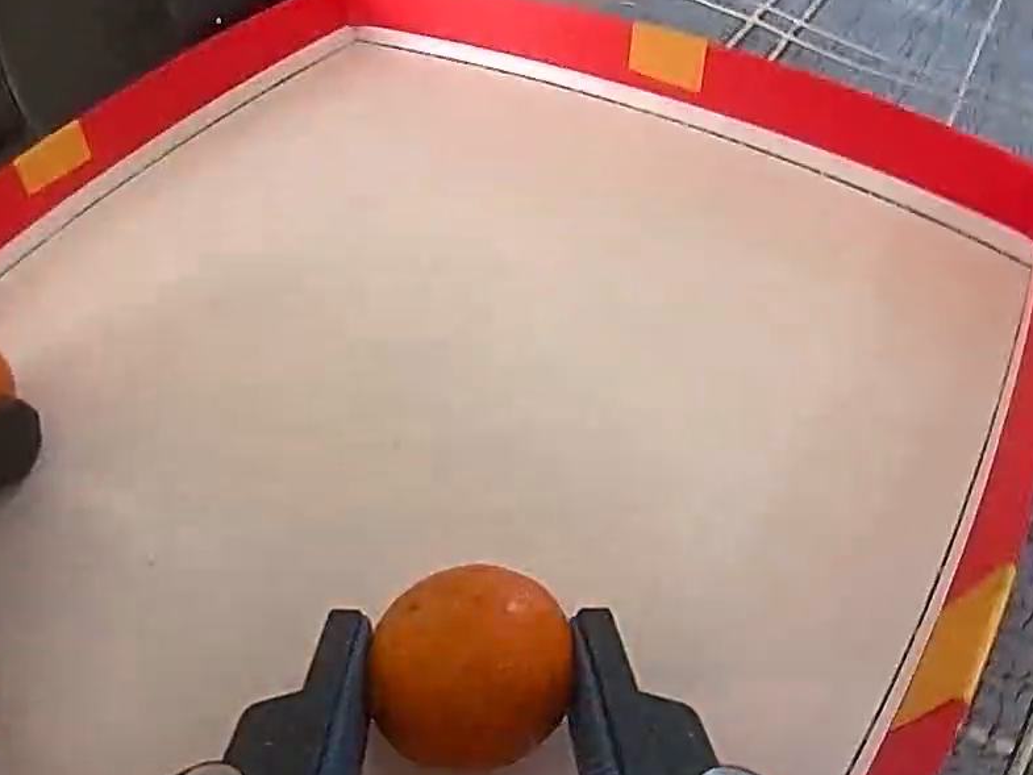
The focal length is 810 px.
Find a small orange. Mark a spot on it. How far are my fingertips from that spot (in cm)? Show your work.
Where the fingertips would meet: at (469, 658), depth ≈ 12.9 cm
Small orange: at (475, 649), depth ≈ 10.4 cm
Ahead = object depth - fingertip depth = 10.4 - 12.9 = -2.5 cm
Right of the fingertips ≈ 0.1 cm
Down from the fingertips ≈ -0.8 cm
Distance = √(ahead² + right² + down²) = √((-2.5)² + 0.1² + (-0.8)²) = 2.6 cm
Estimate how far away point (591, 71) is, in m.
0.24
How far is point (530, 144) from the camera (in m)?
0.22
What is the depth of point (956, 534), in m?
0.13
